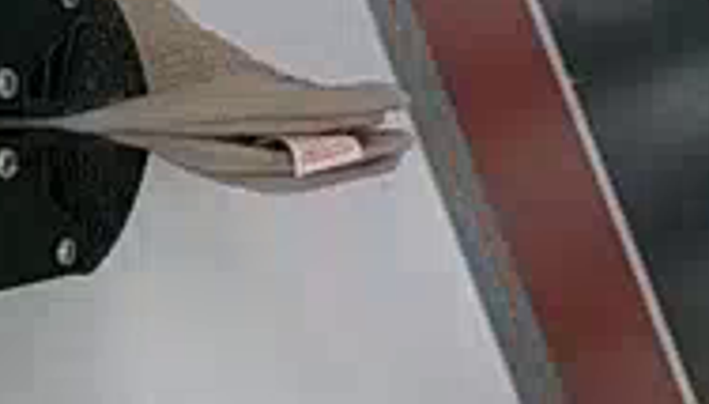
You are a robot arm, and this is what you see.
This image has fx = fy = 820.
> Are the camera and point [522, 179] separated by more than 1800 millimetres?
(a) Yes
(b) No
(a)
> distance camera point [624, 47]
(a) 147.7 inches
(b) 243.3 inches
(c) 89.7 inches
(a)
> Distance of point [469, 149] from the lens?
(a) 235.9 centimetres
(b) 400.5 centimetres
(a)
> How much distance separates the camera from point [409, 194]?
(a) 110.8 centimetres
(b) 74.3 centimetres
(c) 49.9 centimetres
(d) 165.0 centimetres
(c)
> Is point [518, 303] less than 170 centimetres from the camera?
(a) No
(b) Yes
(a)
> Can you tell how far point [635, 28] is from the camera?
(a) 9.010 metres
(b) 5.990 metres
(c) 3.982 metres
(c)
